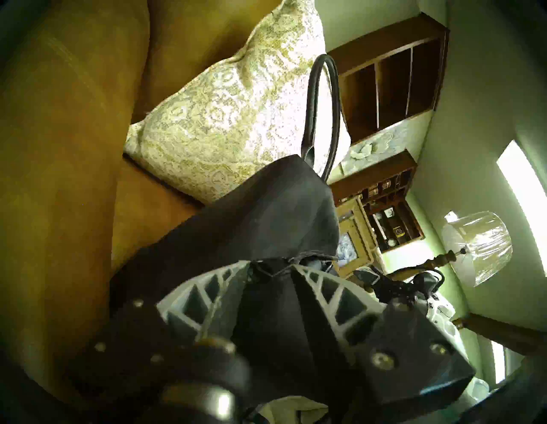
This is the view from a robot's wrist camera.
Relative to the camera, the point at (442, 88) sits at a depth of 197.8 cm.
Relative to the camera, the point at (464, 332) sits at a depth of 317.6 cm.
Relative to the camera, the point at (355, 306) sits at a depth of 8.5 cm.
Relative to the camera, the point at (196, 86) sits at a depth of 31.3 cm.
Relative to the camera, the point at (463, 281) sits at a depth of 96.3 cm.
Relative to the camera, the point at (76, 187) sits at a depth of 12.3 cm.
